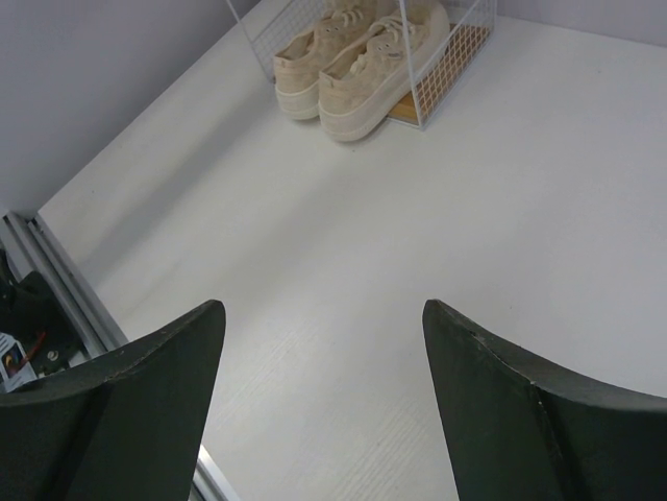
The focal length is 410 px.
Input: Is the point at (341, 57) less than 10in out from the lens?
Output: No.
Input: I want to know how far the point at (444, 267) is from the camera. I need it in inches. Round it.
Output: 18
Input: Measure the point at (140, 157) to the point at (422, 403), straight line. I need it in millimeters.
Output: 633
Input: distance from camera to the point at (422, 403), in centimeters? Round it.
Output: 39
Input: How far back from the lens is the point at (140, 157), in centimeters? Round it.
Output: 73
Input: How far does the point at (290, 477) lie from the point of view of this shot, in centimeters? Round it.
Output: 40
